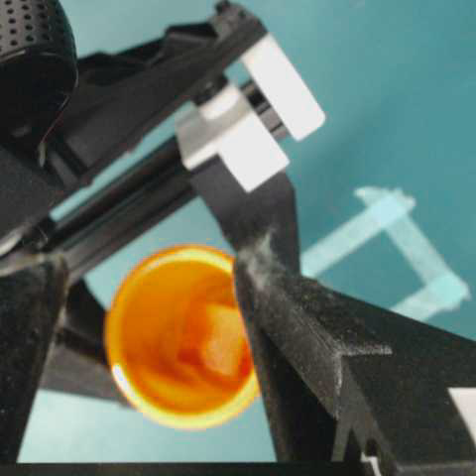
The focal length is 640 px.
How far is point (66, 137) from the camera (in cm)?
16.3
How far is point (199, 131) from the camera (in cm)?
17.6
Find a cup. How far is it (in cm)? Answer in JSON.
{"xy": [174, 338], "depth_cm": 22.4}
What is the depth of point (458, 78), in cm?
26.8
